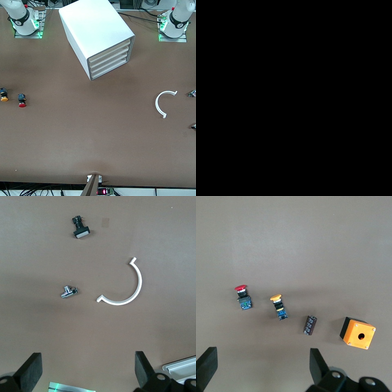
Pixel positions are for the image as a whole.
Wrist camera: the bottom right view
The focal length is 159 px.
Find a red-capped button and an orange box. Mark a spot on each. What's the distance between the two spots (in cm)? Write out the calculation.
Red-capped button: at (242, 298), depth ≈ 51.1 cm
Orange box: at (357, 333), depth ≈ 49.4 cm
Offset across the image ≈ 38.2 cm
Depth offset = 51.1 − 49.4 = 1.7 cm
Total distance = √(offset across the image² + depth offset²) = √(38.2² + 1.7²) = 38.2 cm
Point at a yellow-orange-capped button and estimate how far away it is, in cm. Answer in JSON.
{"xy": [279, 306], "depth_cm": 51.4}
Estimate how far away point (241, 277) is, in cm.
52.3
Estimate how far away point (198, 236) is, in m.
0.500
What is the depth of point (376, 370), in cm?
58.8
